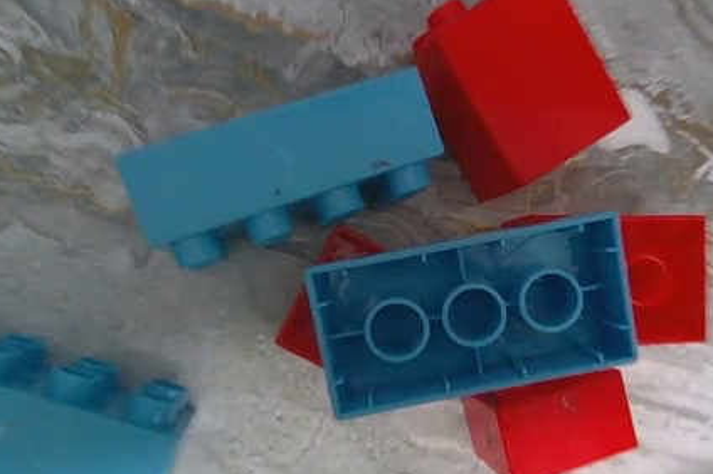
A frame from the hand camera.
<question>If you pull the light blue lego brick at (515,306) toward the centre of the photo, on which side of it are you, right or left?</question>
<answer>left</answer>
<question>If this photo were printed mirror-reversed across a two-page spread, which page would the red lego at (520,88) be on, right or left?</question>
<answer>left</answer>
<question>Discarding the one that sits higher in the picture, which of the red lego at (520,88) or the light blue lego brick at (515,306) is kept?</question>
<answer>the light blue lego brick</answer>
